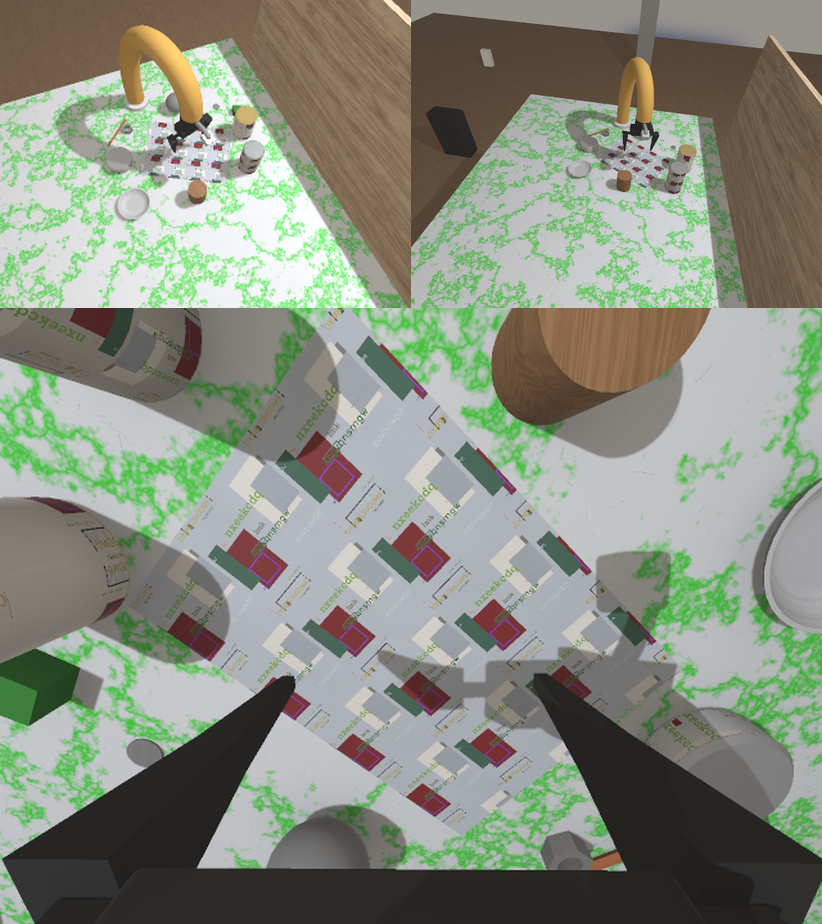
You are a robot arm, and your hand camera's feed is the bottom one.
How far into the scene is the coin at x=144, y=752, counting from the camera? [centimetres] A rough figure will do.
25

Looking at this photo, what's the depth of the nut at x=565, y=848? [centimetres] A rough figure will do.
28

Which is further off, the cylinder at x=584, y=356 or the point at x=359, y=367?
point at x=359, y=367

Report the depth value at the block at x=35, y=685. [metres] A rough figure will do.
0.21

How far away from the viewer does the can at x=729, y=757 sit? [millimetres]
220

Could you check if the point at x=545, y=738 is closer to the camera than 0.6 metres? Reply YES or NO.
YES.

